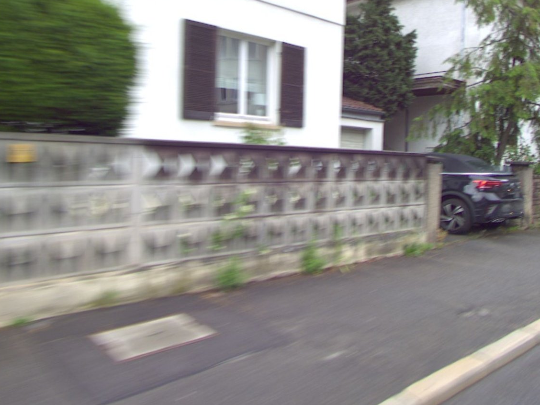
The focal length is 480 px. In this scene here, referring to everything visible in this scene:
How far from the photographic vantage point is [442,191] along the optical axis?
25.9 feet

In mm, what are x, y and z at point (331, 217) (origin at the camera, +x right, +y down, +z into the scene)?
(792, 182, 6207)

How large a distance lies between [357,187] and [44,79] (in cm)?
418

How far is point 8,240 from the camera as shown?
12.1ft

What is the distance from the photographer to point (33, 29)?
352 centimetres

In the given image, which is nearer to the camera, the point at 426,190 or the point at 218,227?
the point at 218,227

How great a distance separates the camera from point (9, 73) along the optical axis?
11.3ft

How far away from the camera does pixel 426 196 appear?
7.63m

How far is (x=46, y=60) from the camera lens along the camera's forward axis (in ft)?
11.8

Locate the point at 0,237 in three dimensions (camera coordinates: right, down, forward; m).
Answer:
(-2.08, 0.26, 3.63)

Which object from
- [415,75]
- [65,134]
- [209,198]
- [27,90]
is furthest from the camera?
[415,75]

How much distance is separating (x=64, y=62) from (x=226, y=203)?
2.10 metres

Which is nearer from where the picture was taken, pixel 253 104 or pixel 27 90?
pixel 27 90

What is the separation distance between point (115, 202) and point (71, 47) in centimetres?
131

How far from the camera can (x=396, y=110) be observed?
55.8ft

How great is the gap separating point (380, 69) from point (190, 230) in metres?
10.8

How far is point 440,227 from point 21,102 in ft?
27.2

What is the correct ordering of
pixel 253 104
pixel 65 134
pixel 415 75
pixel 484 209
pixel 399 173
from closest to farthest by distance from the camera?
pixel 65 134, pixel 399 173, pixel 484 209, pixel 253 104, pixel 415 75

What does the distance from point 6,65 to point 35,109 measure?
38 cm

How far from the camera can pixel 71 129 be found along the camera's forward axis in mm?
3997

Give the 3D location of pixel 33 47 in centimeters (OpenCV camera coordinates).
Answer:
(-182, -114, 353)

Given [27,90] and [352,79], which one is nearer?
[27,90]

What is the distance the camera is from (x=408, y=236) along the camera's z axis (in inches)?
288
